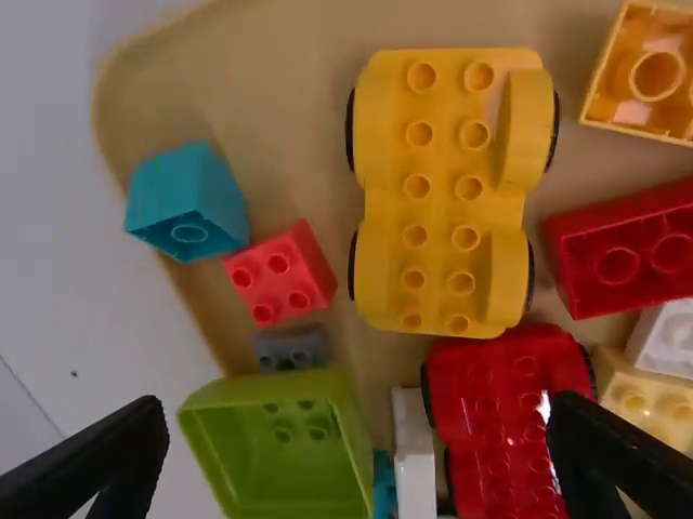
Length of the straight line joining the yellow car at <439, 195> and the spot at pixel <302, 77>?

Roughly 0.07 meters in a straight line.

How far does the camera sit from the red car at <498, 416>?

Close to 0.16 meters.

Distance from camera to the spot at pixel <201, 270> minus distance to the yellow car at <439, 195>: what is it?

Looks like 0.05 meters.

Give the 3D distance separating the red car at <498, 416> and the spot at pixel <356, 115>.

About 0.12 meters.

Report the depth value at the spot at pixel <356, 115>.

0.13 meters or so.

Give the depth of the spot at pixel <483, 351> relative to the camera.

Approximately 0.16 meters.

